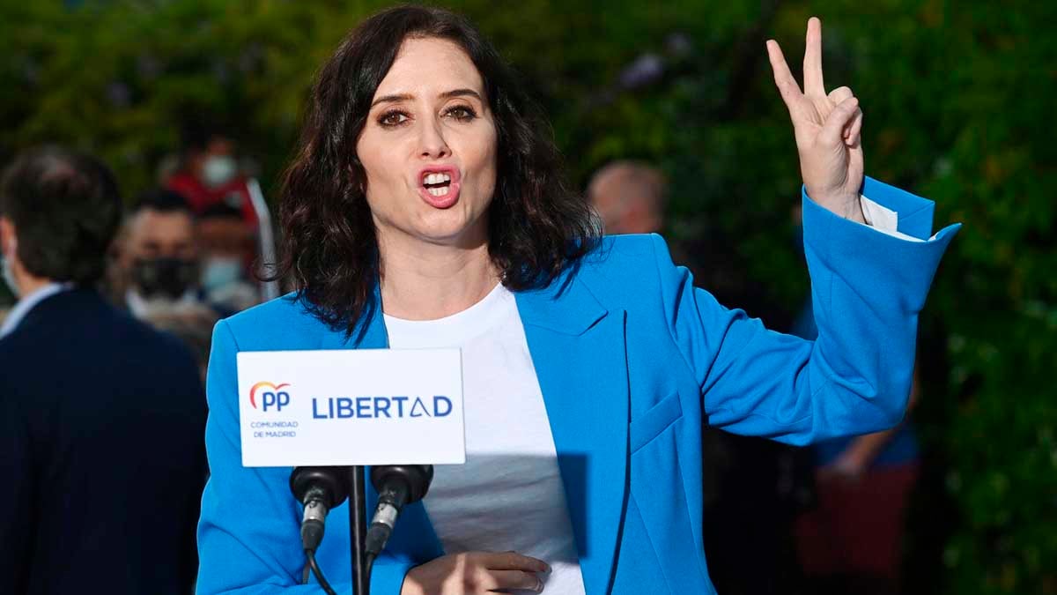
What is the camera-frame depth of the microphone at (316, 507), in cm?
420.3
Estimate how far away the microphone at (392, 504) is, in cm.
415.2
